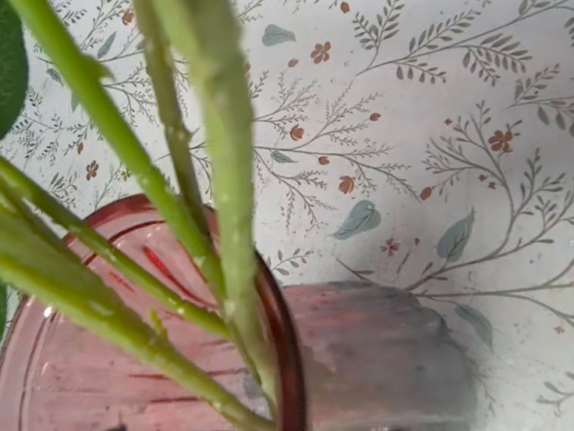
<question>Which is closer to the camera if you compare pixel column 76, row 1 and pixel column 340, row 73?</question>
<answer>Pixel column 340, row 73.</answer>
<question>Find the real distance, not the image one, between pixel column 370, row 33 and pixel column 340, row 73. Roughly is fine.</question>
<answer>3 cm.</answer>
<question>Do you think pixel column 86, row 178 or pixel column 370, row 33 is closer to the camera?</question>
<answer>Pixel column 370, row 33.</answer>
